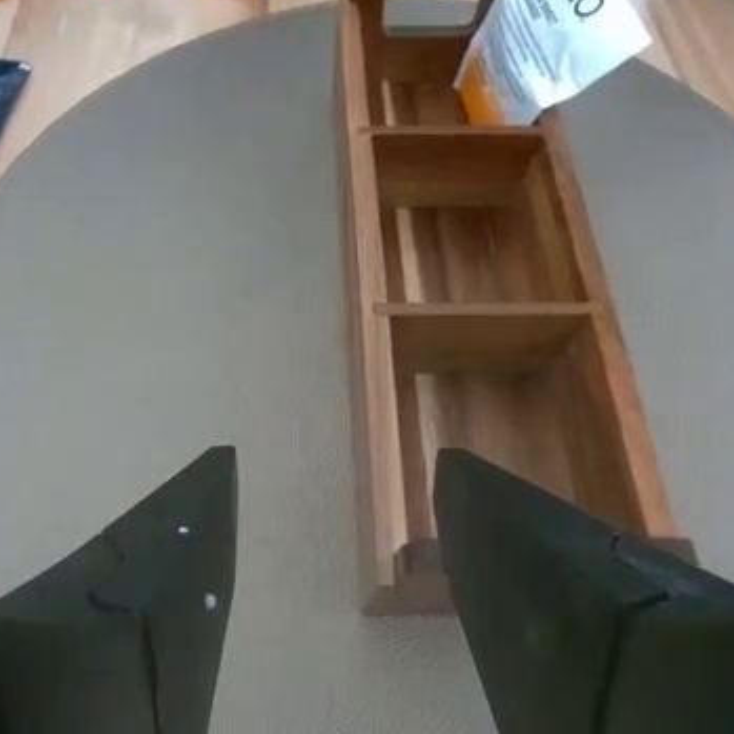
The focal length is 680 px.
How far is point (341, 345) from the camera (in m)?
0.262
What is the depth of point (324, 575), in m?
0.220
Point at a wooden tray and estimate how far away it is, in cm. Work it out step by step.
Location: (493, 369)
Edge pixels: (352, 298), (604, 283)
Span in the image = √((604 - 352)² + (298 - 283)²) = 252 px
True span ≈ 8.0 cm
Depth = focal length · true span / span in the image = 680 · 8.0 / 252 = 21.6 cm
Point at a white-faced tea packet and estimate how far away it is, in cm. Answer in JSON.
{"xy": [560, 32], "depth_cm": 24.2}
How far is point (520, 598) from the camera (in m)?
0.079
